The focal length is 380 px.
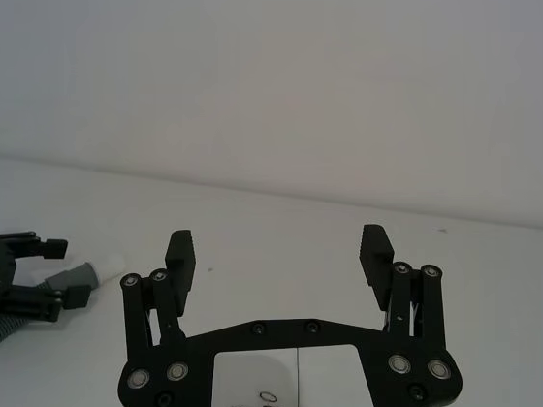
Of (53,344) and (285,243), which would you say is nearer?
(53,344)

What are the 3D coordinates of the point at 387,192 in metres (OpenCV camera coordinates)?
(0.136, -0.013, 0.450)

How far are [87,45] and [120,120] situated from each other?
0.091 metres

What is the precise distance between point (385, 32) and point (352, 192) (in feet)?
0.586

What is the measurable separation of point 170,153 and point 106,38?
0.147 meters

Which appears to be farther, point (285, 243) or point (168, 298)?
point (285, 243)

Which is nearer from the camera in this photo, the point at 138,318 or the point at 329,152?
the point at 138,318

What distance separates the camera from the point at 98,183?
47.2cm

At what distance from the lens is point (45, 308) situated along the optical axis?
275 mm

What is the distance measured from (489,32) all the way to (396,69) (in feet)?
0.277

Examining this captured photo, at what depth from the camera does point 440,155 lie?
41.5 cm

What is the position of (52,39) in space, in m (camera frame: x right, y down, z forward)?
(-0.251, -0.189, 0.429)

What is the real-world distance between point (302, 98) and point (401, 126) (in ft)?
0.361

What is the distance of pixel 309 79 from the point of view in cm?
39.7

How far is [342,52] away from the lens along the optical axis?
377 millimetres

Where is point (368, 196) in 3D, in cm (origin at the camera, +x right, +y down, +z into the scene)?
(11.6, -0.9, 45.7)

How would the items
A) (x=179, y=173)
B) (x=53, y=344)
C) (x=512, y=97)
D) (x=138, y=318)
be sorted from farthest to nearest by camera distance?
1. (x=179, y=173)
2. (x=512, y=97)
3. (x=53, y=344)
4. (x=138, y=318)

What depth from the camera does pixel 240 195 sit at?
0.452 m

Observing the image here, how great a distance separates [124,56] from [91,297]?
269 mm

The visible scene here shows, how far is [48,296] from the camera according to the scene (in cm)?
27.8

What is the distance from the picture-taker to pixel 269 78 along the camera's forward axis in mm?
405

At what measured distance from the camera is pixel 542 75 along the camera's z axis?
0.359 meters

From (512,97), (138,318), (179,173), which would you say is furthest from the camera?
(179,173)
